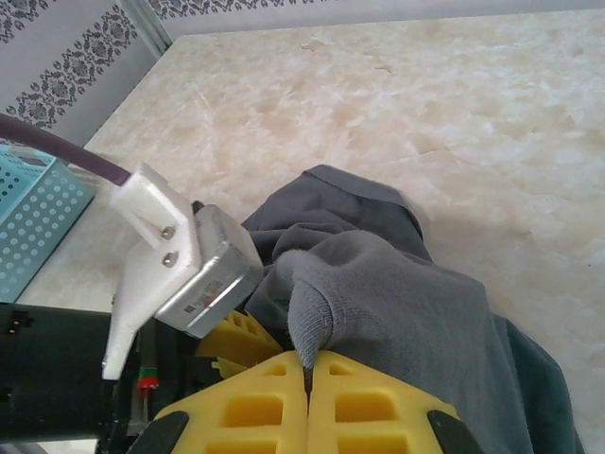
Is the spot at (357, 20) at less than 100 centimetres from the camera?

Yes

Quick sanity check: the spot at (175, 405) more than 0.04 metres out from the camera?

Yes

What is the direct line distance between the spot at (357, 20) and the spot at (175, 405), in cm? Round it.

Measured point to point, the spot at (357, 20) and the spot at (175, 405) are 67 centimetres apart.

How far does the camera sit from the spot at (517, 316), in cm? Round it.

Relative to the camera, the spot at (517, 316) sits at a depth of 30 centimetres.

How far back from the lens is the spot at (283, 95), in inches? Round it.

The depth of the spot at (283, 95) is 22 inches.

